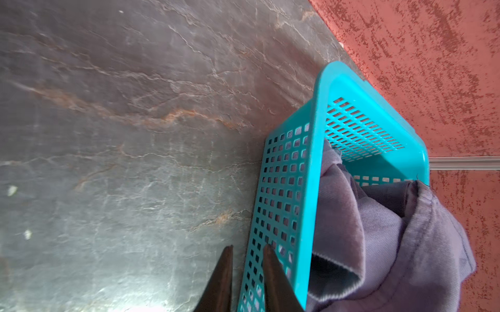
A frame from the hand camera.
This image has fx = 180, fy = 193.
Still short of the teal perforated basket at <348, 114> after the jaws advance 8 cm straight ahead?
Yes.
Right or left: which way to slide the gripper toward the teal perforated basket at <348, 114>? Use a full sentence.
Relative to the gripper, the teal perforated basket at <348, 114> is on the right.
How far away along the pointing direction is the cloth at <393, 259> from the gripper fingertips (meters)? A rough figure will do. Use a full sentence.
Depth-wise, along the approach, the cloth at <393, 259> lies in front of the fingers by 0.05 m.
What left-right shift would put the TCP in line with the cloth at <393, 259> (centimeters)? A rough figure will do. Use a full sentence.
Seen from the wrist camera, the cloth at <393, 259> is offset from the fingertips by 14 cm right.
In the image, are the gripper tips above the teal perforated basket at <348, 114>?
No.
